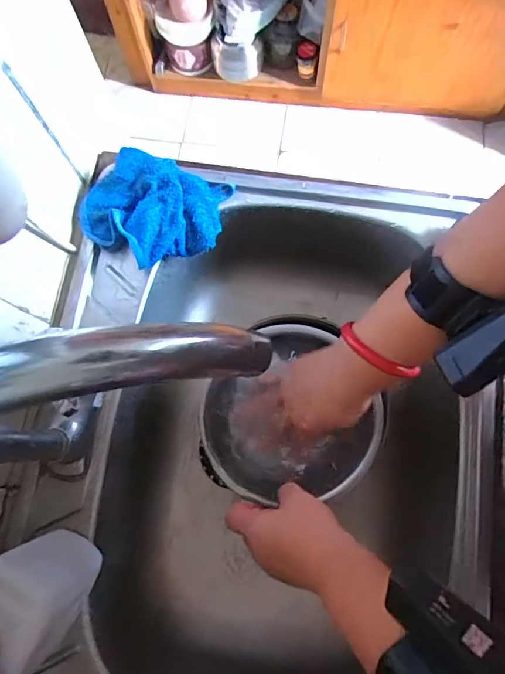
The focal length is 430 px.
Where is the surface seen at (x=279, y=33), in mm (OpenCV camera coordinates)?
(69, -784, 1112)

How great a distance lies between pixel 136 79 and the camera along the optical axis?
126.1cm

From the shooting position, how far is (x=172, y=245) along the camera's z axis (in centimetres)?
42.2

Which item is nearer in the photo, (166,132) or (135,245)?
(135,245)

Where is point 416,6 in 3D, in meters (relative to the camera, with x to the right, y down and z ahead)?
(0.366, -0.737, 0.958)

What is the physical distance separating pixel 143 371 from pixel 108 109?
122.9cm

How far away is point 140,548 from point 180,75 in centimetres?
121.2

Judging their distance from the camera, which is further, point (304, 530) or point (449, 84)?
point (449, 84)

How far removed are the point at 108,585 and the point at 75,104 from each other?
3.769 feet

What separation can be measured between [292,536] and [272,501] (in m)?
0.08

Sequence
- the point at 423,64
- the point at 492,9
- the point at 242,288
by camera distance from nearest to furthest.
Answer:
the point at 242,288, the point at 492,9, the point at 423,64

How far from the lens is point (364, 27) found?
3.394 ft

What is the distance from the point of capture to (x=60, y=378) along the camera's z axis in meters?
0.14

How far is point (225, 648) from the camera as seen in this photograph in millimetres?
433

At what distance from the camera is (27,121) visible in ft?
3.78

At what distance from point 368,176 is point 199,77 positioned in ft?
1.91

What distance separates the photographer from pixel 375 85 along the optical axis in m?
1.18

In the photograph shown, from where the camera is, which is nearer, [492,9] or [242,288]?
[242,288]

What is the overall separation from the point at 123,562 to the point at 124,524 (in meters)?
0.04

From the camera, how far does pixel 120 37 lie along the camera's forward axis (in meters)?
1.17

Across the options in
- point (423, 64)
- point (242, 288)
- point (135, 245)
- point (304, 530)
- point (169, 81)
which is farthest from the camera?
point (169, 81)

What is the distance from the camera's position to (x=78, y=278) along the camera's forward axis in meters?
0.43

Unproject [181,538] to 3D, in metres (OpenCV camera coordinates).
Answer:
(-0.082, 0.235, 0.500)
